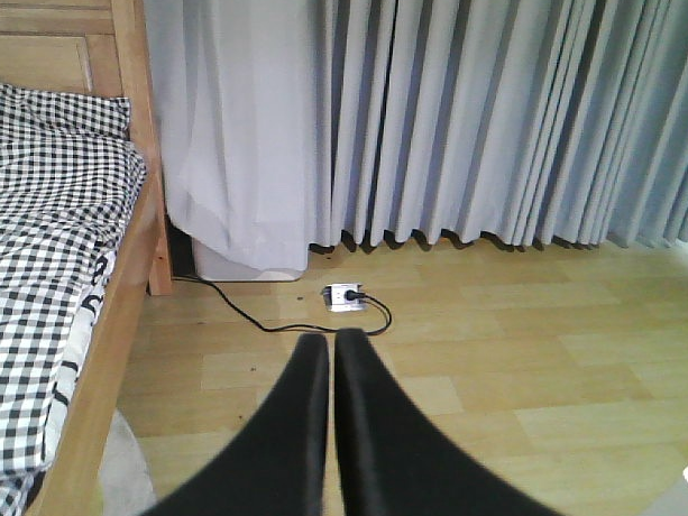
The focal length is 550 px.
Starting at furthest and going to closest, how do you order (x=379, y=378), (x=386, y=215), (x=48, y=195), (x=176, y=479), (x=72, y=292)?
(x=386, y=215), (x=176, y=479), (x=48, y=195), (x=72, y=292), (x=379, y=378)

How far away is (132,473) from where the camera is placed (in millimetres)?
1142

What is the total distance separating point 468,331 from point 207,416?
2.467ft

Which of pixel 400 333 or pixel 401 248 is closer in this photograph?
pixel 400 333

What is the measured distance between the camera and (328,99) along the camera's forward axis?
62.87 inches

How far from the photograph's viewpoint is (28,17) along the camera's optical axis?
121.0cm

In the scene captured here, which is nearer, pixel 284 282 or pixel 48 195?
pixel 48 195

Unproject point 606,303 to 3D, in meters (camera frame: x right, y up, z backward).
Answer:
(0.807, -0.139, -1.781)

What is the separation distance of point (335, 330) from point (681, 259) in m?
1.32

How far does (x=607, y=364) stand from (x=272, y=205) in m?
1.00

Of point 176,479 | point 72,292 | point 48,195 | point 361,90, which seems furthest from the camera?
point 361,90

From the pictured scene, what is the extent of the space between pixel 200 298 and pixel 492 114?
3.416 ft

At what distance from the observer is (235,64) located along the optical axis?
1.40 m

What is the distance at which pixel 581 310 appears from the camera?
1.74 m

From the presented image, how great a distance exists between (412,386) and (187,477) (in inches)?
22.17

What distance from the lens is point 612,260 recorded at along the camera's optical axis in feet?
6.58

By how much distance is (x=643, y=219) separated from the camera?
2.05 metres

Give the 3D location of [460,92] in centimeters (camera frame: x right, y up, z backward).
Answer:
(34.6, 49.0, -166.4)

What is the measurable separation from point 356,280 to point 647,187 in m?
1.04

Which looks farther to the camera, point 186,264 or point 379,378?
point 186,264

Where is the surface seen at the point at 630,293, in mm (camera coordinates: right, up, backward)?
(908, -111, -1841)

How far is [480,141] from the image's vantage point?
5.874ft

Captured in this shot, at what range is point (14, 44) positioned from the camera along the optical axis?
4.048 ft
